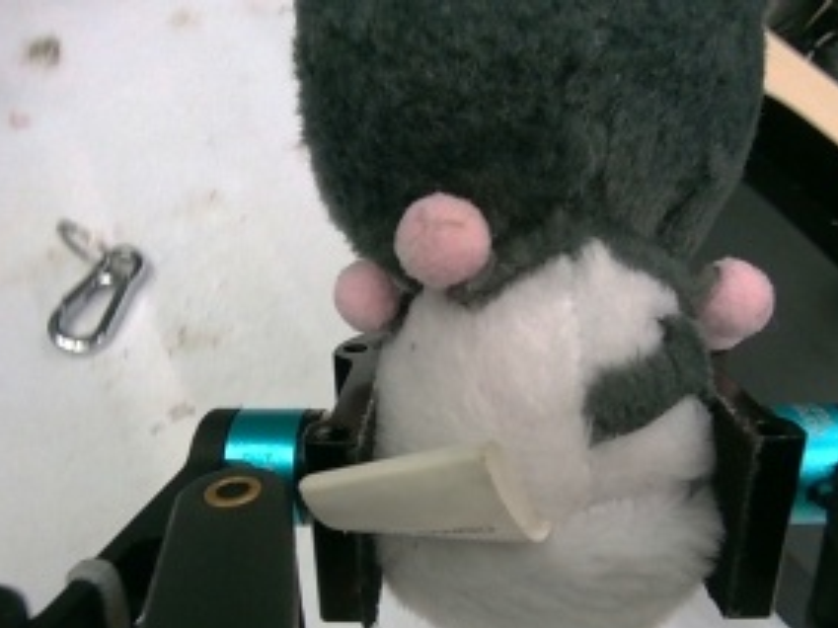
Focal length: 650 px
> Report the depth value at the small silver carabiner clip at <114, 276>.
26.1 centimetres
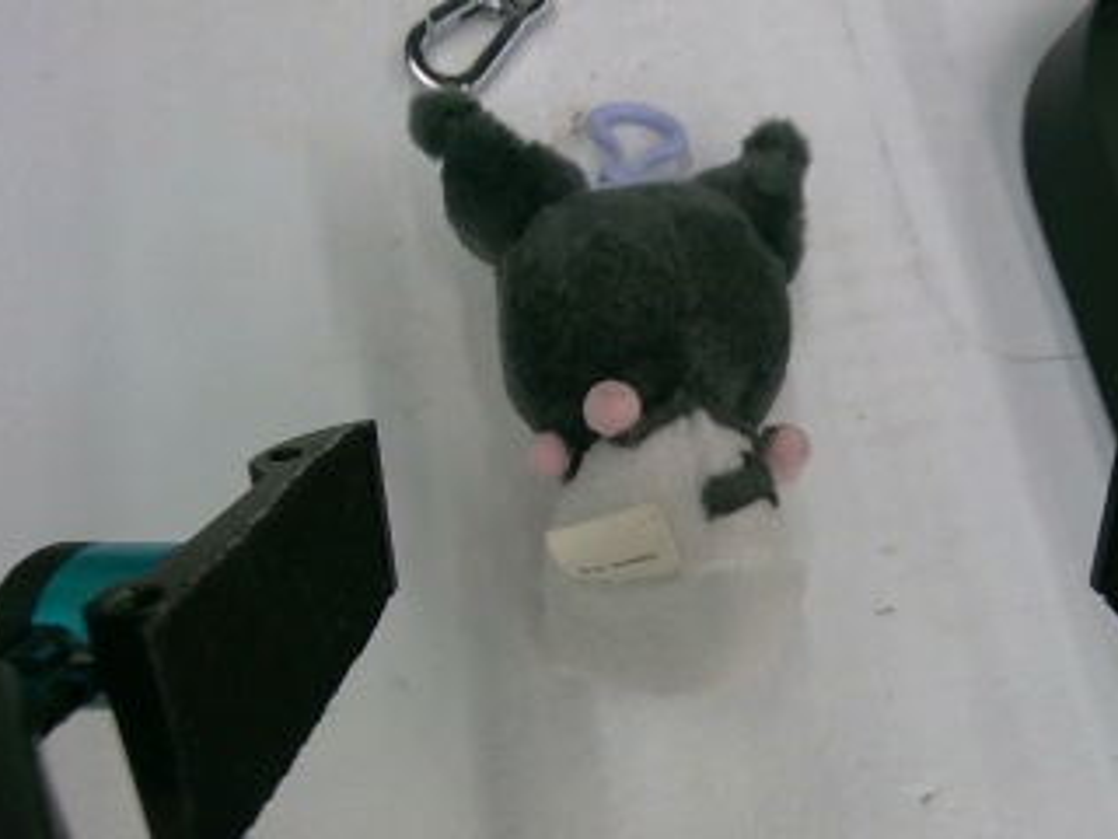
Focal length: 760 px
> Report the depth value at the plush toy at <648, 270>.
13.8 centimetres
